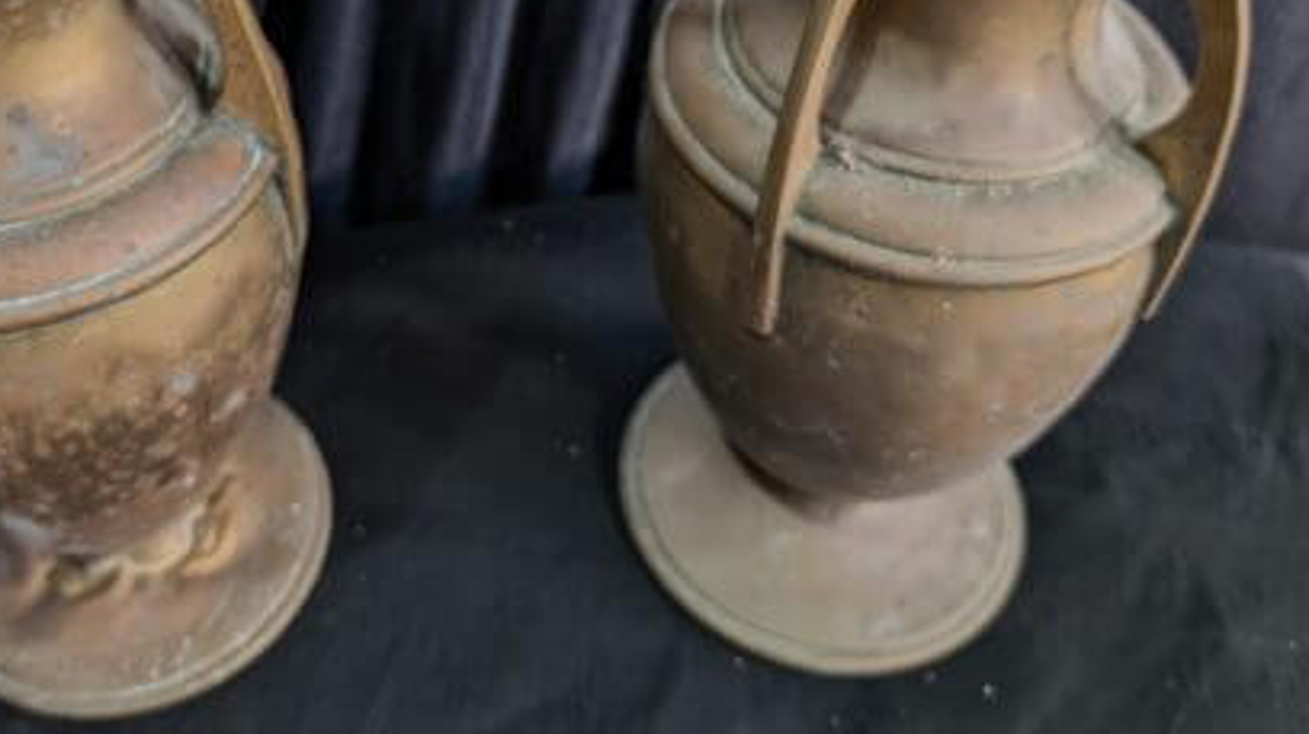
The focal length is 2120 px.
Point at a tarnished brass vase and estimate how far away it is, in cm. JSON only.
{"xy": [906, 229], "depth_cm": 68.4}
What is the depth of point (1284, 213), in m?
1.050
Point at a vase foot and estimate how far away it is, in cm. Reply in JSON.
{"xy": [136, 597], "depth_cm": 82.4}
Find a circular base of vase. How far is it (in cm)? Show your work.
Pixel: (806, 556)
Edge pixels: (624, 488), (1002, 607)
Apparent size = √((1002 − 624)² + (607 − 488)²) = 396 px
Actual size ≈ 15.9 cm
Distance from the camera = focal length × actual size ÷ apparent size = 2120 × 15.9 ÷ 396 = 85.1 cm
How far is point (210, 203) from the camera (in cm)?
69.6
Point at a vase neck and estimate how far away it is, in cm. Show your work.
Pixel: (948, 56)
Edge pixels: (739, 8), (1114, 97)
Apparent size = √((1114 − 739)² + (97 − 8)²) = 385 px
Actual size ≈ 12.6 cm
Distance from the camera = focal length × actual size ÷ apparent size = 2120 × 12.6 ÷ 385 = 69.4 cm
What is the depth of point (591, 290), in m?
0.972
